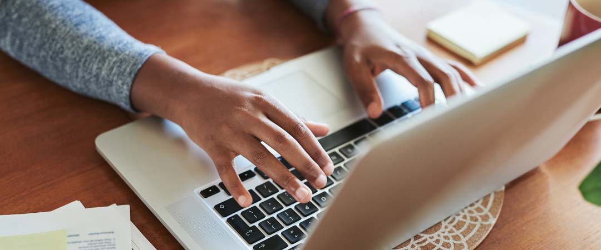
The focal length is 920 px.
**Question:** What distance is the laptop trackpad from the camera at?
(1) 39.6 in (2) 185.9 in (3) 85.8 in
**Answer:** 1

